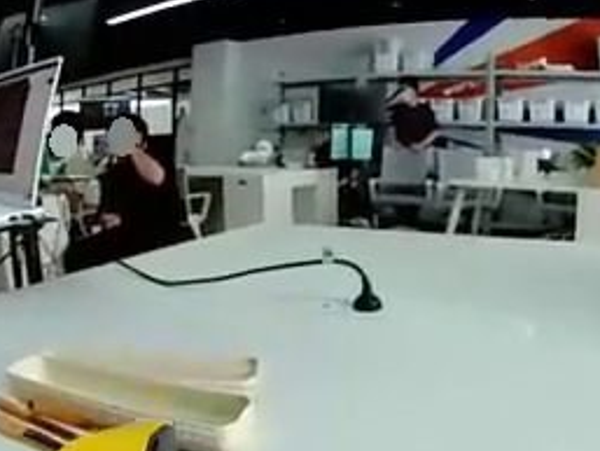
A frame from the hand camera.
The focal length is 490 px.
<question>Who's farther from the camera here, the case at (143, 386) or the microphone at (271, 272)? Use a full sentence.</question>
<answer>Comparing how far the case at (143, 386) and the microphone at (271, 272) are from the camera, the farther is the microphone.</answer>
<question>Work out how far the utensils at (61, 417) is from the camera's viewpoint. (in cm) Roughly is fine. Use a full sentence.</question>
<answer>The estimated depth of the utensils at (61, 417) from the camera is 35 centimetres.</answer>
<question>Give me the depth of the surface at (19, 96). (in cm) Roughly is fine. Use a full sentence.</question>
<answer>Looking through the camera, the surface at (19, 96) is about 77 centimetres away.</answer>
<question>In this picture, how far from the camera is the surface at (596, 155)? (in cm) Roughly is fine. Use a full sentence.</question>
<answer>The camera is separated from the surface at (596, 155) by 246 centimetres.</answer>
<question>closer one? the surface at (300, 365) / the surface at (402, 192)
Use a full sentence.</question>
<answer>Depth-wise, of the surface at (300, 365) and the surface at (402, 192), the nearer is the surface at (300, 365).</answer>
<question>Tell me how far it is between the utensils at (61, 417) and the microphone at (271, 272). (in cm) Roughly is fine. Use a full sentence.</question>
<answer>Measured in 3D, the distance from the utensils at (61, 417) to the microphone at (271, 272) is 51 centimetres.</answer>
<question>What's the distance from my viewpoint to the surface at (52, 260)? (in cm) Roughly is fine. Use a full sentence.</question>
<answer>The camera's distance to the surface at (52, 260) comes out to 203 centimetres.</answer>
